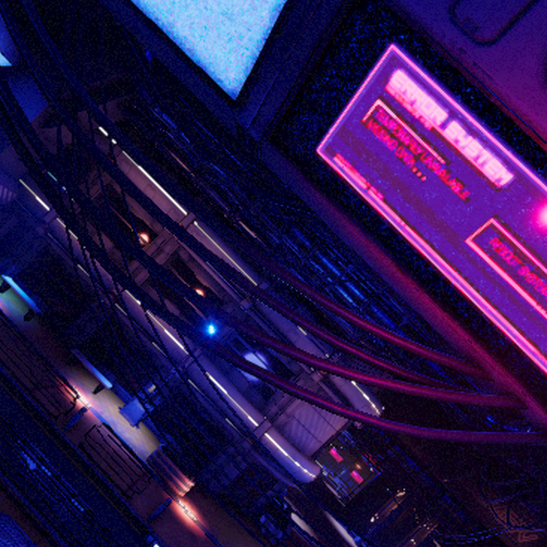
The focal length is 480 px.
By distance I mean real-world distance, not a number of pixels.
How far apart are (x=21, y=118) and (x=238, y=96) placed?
2174 mm

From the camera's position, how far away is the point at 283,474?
22.9 metres

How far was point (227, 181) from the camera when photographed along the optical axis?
55.1ft

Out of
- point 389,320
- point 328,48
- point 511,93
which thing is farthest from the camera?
point 389,320

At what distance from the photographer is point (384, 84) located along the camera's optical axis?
13.2ft

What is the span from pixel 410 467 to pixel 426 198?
34160mm

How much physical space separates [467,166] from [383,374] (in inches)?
860

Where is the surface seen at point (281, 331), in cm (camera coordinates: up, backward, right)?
(-293, -2311, 32)

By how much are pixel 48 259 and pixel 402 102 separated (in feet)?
80.0

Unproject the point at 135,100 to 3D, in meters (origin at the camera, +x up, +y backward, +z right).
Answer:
(7.49, -22.24, -6.27)

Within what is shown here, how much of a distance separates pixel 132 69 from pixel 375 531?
1802 inches

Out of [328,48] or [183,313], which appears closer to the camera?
[328,48]

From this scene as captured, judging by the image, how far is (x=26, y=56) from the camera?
523 cm

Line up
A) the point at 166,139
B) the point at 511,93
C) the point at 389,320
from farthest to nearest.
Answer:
the point at 166,139 → the point at 389,320 → the point at 511,93

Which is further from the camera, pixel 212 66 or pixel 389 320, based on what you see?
pixel 389 320

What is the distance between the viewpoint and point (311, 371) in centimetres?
2283

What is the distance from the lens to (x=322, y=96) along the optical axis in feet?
14.1

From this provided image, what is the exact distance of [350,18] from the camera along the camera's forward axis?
398cm

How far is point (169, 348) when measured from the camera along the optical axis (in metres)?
22.7

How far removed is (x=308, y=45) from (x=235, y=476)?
878 inches

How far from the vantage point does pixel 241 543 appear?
20378 mm

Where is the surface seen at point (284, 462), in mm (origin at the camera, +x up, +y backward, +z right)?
(-9227, -22147, 495)

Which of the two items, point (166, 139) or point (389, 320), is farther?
point (166, 139)
